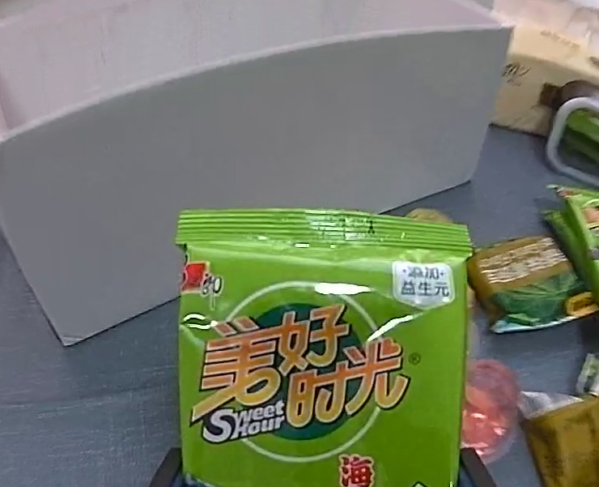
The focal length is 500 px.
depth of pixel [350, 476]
It's about 0.099 m away.
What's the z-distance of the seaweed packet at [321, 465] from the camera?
0.100 m, roughly.
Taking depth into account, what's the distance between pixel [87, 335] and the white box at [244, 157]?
0.119 m
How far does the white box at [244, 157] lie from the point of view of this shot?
Roughly 0.226 m.
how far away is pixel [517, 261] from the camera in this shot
Close to 0.252 m.
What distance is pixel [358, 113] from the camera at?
0.246 m, roughly.
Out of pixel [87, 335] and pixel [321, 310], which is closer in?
It looks like pixel [321, 310] is nearer.
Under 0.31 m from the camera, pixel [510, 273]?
Yes
